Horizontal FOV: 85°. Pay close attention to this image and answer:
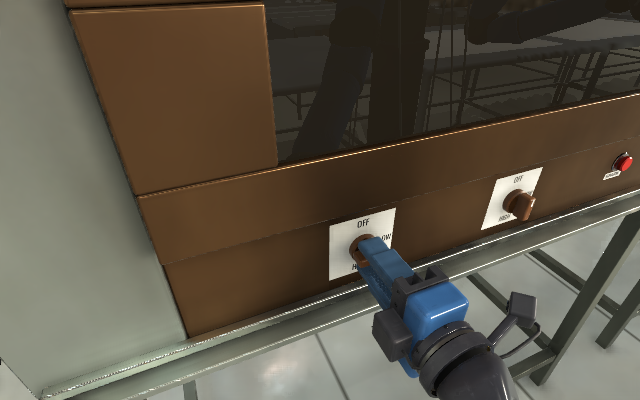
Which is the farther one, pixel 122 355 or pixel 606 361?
pixel 606 361

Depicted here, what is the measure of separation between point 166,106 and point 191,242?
0.115 metres

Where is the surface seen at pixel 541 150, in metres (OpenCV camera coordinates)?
(0.268, -0.060, 0.423)

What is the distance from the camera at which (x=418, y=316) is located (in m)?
0.296

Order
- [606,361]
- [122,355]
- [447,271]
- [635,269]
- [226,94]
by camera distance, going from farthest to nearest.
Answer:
[635,269], [606,361], [447,271], [122,355], [226,94]

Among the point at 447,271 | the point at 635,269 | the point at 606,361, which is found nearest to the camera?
the point at 447,271

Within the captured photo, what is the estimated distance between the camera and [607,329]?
136.3 cm

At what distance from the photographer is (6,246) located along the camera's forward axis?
0.266 metres

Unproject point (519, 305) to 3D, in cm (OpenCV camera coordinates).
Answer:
(18.5, 9.8, 32.4)

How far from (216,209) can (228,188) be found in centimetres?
2.1

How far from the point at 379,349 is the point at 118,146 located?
138.3 cm

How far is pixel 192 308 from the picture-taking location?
37.7cm

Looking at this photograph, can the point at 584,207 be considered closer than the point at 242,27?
No

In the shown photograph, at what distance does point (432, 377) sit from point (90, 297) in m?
0.306

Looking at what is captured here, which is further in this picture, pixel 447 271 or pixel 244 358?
pixel 447 271

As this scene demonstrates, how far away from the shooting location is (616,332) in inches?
52.52

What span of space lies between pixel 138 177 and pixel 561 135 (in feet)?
1.509

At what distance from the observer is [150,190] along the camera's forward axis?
10.04 inches

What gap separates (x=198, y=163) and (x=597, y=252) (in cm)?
225.7

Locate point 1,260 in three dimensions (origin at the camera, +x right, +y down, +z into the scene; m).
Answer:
(-0.246, 0.047, 0.270)

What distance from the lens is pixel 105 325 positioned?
1.114 feet

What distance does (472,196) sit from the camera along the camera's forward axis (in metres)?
0.474

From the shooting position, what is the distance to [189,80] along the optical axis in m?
0.228
